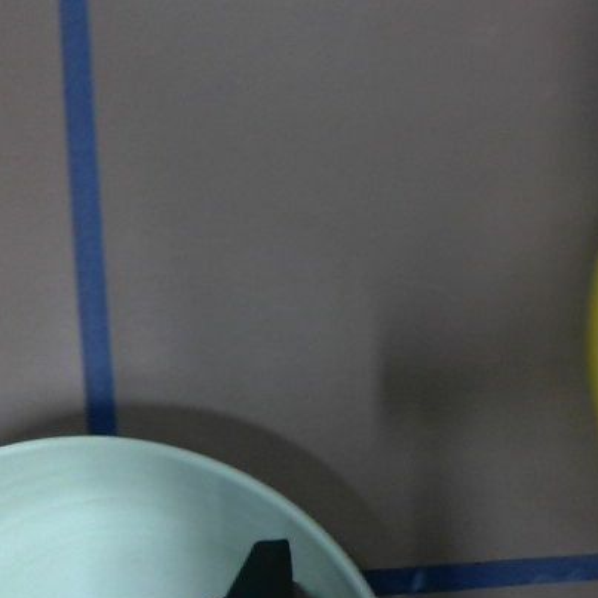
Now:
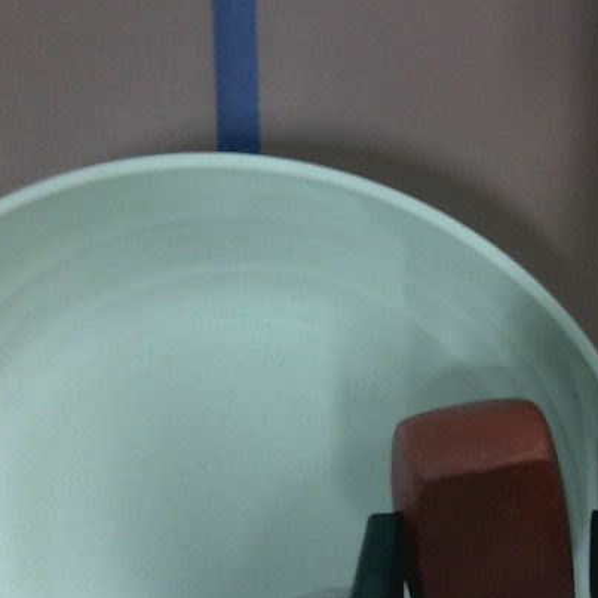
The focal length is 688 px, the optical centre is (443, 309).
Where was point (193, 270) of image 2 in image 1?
[68, 501]
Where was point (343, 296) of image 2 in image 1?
[174, 511]
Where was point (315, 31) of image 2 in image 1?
[152, 331]
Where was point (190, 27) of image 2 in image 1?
[67, 334]
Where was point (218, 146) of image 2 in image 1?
[88, 410]
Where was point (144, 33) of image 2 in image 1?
[36, 340]
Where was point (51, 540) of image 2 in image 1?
out of view
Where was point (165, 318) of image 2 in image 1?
[49, 534]
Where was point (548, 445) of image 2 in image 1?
out of view
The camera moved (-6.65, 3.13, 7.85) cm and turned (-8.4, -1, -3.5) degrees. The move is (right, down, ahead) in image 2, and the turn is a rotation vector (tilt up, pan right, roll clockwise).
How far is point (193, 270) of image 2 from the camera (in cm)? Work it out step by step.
Same point in image 1: (68, 501)
Lens distortion: small
With the camera's turn undone = (68, 501) rotated by (8.4, 1, 3.5) degrees = (86, 373)
Disparity in x = 86 - 193 = -107 px
Pixels from centre = 86 - 443 = -357 px
Depth = (focal length × move right - pixels from centre × move ahead) / disparity = (688 × (-6.65) - (-357) × 7.85) / (-107) = (-4575.2 - (-2802.45)) / (-107) = -1772.75 / (-107) = 16.6 cm
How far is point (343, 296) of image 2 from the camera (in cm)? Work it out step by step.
Same point in image 1: (174, 511)
Lens distortion: small
With the camera's turn undone = (174, 511) rotated by (8.4, 1, 3.5) degrees = (187, 389)
Disparity in x = 187 - 343 = -156 px
Pixels from centre = 187 - 443 = -256 px
Depth = (focal length × move right - pixels from centre × move ahead) / disparity = (688 × (-6.65) - (-256) × 7.85) / (-156) = (-4575.2 - (-2009.6)) / (-156) = -2565.6 / (-156) = 16.4 cm
